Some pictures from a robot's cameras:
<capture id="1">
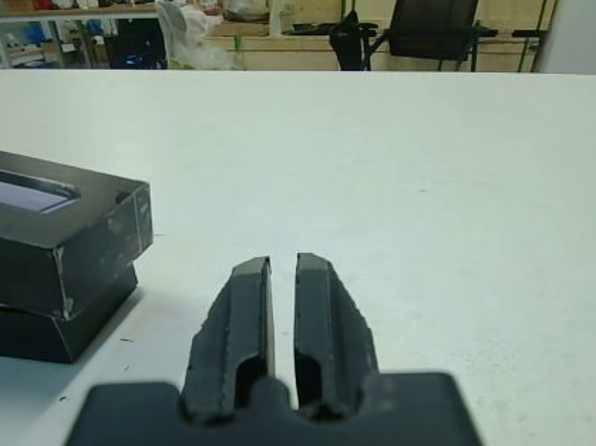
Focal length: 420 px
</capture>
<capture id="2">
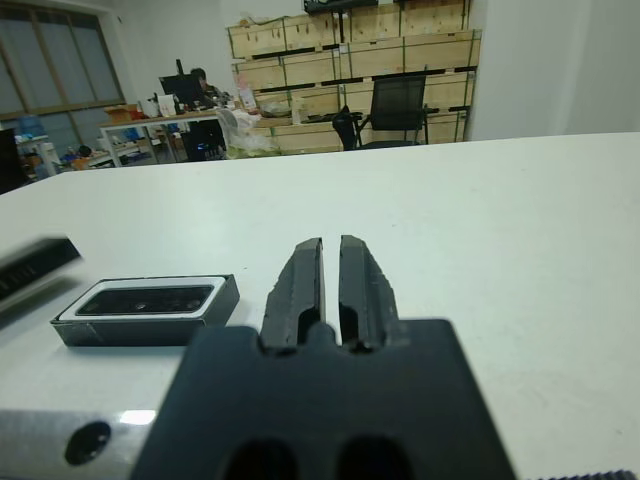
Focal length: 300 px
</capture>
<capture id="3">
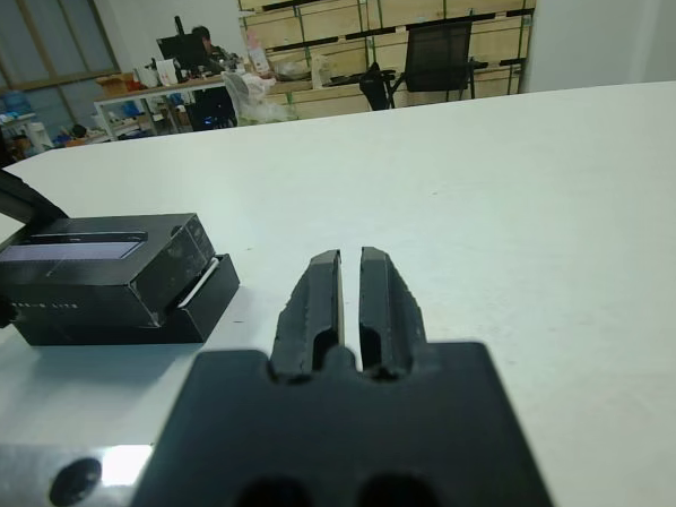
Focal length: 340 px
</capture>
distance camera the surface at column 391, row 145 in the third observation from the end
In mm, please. 325 mm.
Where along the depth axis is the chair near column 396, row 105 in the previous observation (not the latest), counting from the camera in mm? 2104 mm.
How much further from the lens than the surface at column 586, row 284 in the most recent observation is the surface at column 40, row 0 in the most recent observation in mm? 3240 mm.
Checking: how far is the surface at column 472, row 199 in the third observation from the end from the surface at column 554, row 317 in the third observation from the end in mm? 101 mm.
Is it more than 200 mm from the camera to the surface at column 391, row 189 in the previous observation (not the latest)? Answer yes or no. Yes.
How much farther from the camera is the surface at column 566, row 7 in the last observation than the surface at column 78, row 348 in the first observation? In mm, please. 1739 mm.
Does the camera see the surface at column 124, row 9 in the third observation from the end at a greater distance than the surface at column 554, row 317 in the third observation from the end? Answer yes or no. Yes.
